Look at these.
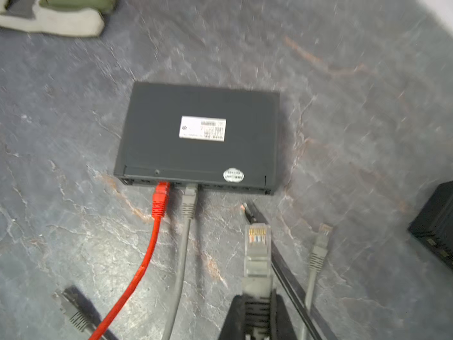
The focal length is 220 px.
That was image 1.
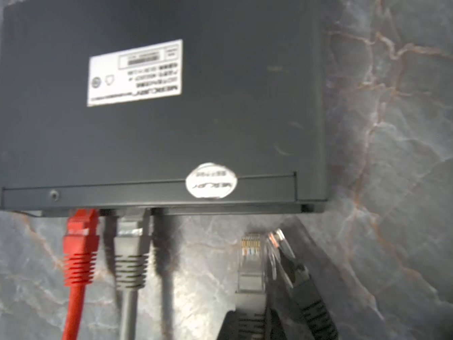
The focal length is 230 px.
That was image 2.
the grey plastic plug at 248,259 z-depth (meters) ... 0.10
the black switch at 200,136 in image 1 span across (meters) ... 0.10
